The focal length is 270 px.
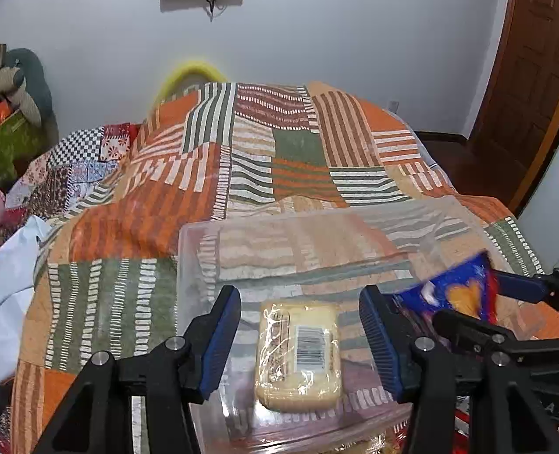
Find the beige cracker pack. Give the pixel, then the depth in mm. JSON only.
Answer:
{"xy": [299, 363], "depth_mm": 154}

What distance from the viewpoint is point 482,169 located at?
5.490 ft

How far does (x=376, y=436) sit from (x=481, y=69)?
2432mm

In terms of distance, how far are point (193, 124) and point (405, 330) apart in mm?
515

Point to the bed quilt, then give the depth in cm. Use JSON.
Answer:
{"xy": [134, 220], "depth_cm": 26.3}

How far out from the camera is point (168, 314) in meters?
0.218

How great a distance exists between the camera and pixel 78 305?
0.703 feet

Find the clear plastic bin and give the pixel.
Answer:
[428,220]

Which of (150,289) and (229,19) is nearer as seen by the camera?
(150,289)

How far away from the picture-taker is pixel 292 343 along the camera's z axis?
164 millimetres

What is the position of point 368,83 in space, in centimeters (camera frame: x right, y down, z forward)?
(53.9, -89.8, 145.2)

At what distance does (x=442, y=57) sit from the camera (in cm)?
133.7

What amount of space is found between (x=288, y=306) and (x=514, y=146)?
6.968 ft

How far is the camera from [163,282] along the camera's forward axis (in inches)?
9.26

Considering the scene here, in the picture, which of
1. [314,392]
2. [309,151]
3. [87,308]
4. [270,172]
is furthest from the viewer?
[309,151]

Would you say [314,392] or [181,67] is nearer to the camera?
[314,392]

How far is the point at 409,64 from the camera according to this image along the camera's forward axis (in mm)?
1370

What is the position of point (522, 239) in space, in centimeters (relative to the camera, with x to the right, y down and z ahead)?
(33.3, 2.0, 26.0)

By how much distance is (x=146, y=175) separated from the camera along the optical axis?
0.396m

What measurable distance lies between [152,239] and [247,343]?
0.450 feet
